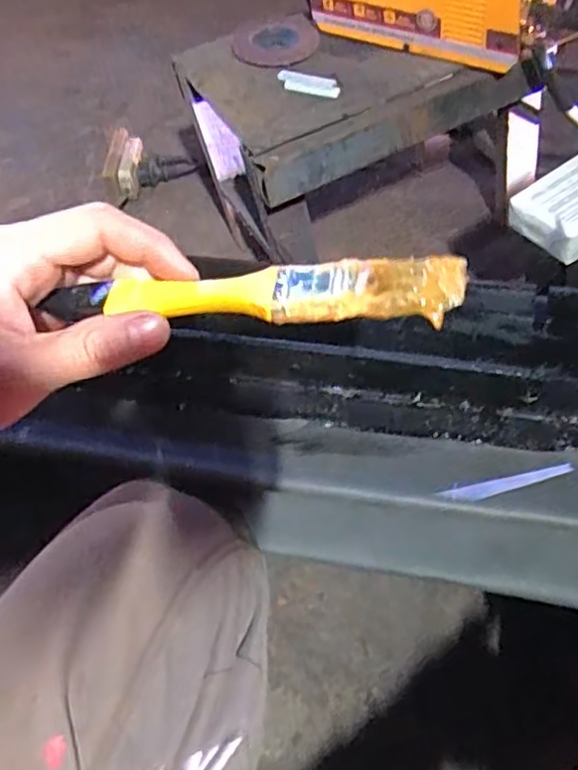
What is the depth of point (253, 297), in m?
0.25
